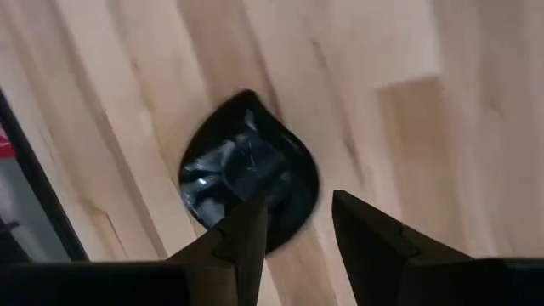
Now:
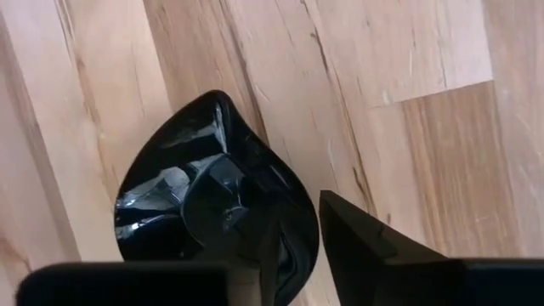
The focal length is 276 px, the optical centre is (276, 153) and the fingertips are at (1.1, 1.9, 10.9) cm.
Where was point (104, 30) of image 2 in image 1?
[152, 39]
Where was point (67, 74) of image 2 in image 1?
[126, 75]
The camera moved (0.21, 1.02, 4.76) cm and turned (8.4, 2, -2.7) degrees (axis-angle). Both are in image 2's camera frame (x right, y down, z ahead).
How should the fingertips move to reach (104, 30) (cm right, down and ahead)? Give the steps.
Match in image 1: (152, 39)
Lens distortion: small
Corrected for the turn = (152, 39) rotated by (-8.4, -2, 2.7) degrees = (151, 77)
Parallax in x = 151 − 104 = 47 px
Pixels from centre = 151 − 276 = -125 px
Depth = (focal length × move right − pixels from centre × move ahead) / parallax = (276 × 0.21 − (-125) × 4.76) / 47 = (57.96 − (-595)) / 47 = 652.96 / 47 = 13.9 cm
Right of the camera ≈ -8.8 cm
Down from the camera ≈ -6.3 cm
From the fingertips = (right, down, depth) − fingertips = (-8.8, -6.3, 13.9) − (1.1, 1.9, 10.9) = (-9.9, -8.2, 3.0) cm
Between the fingers? no
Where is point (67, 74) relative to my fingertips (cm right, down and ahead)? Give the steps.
Match in image 1: (126, 75)
Lens distortion: small
Corrected for the turn = (126, 75) rotated by (-8.4, -2, 2.7) degrees = (121, 109)
Parallax in x = 121 − 67 = 54 px
Pixels from centre = 121 − 276 = -155 px
Depth = (focal length × move right − pixels from centre × move ahead) / parallax = (276 × 0.21 − (-155) × 4.76) / 54 = (57.96 − (-737.8)) / 54 = 795.76 / 54 = 14.7 cm
Right of the camera ≈ -11.3 cm
Down from the camera ≈ -4.3 cm
From the fingertips = (right, down, depth) − fingertips = (-11.3, -4.3, 14.7) − (1.1, 1.9, 10.9) = (-12.4, -6.2, 3.8) cm
Between the fingers? no
